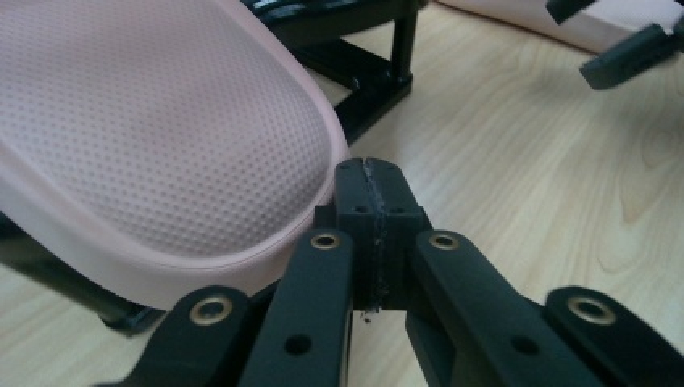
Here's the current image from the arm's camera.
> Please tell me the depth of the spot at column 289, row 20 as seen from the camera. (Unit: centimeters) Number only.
15.5
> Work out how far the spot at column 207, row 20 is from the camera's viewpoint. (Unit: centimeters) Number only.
14.2
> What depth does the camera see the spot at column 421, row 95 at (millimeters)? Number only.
289
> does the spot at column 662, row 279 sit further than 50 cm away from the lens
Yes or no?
No
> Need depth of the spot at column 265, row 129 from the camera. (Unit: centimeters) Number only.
12.1
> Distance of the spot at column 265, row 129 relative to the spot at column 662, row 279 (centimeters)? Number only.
23.2
